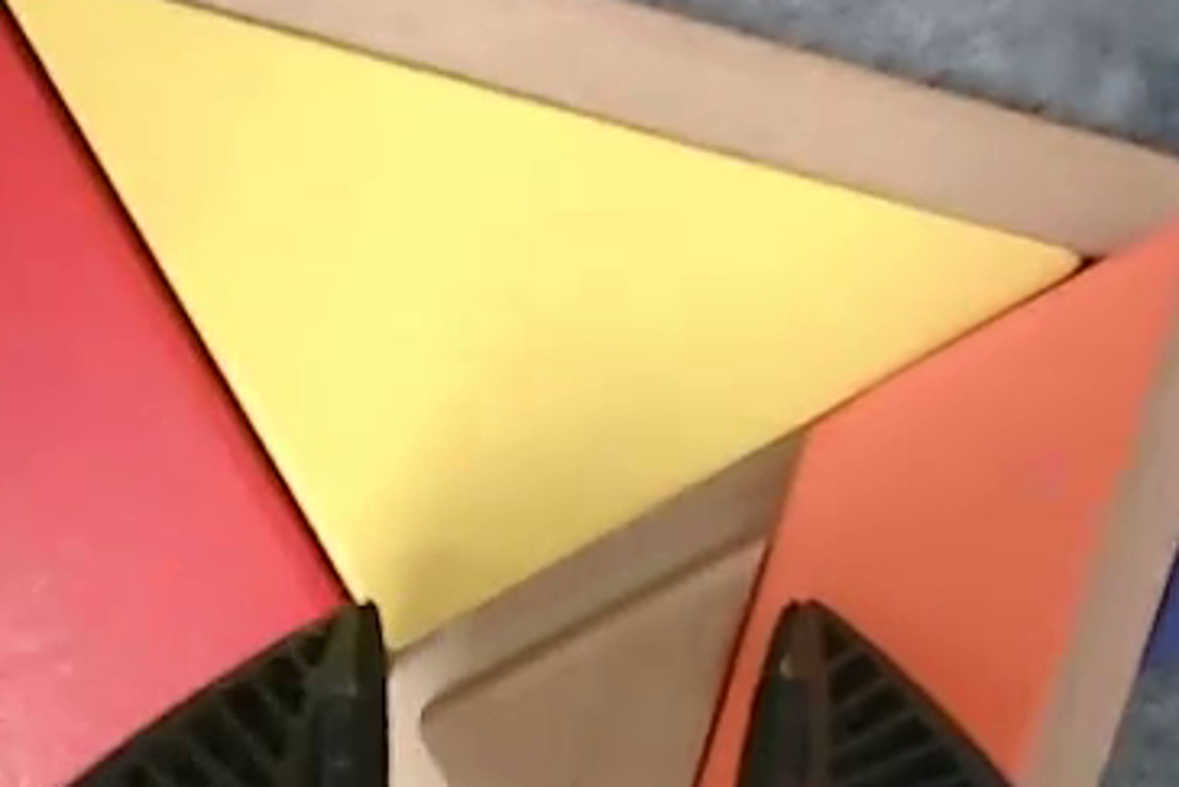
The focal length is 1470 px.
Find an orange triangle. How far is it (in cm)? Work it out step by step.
Location: (960, 539)
Edges: (778, 525), (1073, 623)
Apparent size = √((1073 - 778)² + (623 - 525)²) = 311 px
Real size ≈ 2.6 cm
Distance from the camera = focal length × real size / apparent size = 1470 × 2.6 / 311 = 12.3 cm
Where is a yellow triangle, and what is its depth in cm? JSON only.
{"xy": [474, 296], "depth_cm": 12.8}
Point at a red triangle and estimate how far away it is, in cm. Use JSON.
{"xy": [37, 526], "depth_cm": 13.2}
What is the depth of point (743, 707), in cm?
12.7
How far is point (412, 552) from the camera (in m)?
0.130
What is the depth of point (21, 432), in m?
0.132
